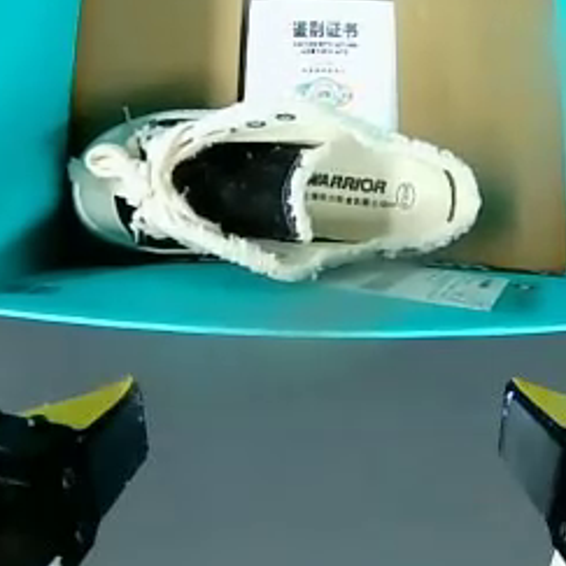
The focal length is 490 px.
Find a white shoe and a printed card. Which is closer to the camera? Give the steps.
White shoe: pixel (278, 192), depth ~ 26.7 cm
Printed card: pixel (320, 50), depth ~ 34.6 cm
Comparison: 26.7 < 34.6
Closer: white shoe
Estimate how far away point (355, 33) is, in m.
0.35
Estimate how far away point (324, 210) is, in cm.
31.7
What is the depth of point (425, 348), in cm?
35.0
